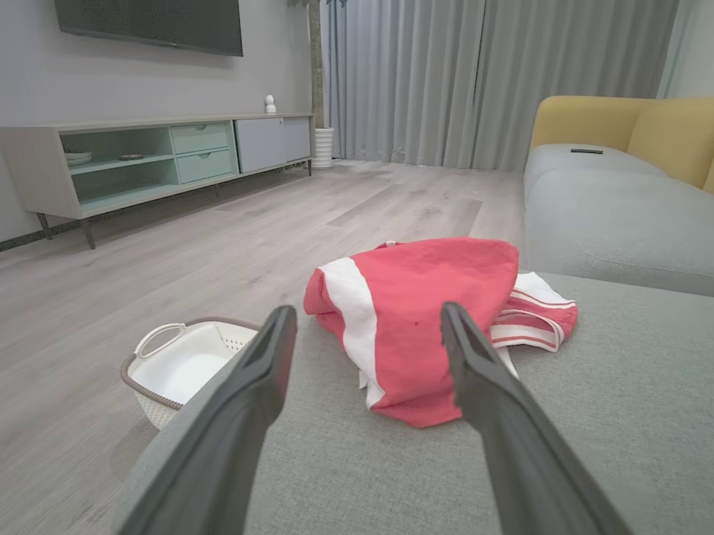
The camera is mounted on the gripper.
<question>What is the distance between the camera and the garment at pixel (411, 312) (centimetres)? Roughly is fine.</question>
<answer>29cm or so.</answer>
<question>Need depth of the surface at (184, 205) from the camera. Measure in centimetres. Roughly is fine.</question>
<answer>Roughly 232cm.</answer>
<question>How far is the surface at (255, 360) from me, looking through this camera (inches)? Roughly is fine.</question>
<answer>Around 3in.</answer>
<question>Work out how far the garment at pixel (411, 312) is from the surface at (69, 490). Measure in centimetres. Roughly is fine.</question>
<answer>Close to 73cm.</answer>
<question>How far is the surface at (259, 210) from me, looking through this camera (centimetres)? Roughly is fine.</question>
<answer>Roughly 225cm from the viewpoint.</answer>
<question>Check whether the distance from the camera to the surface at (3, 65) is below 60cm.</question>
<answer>no</answer>
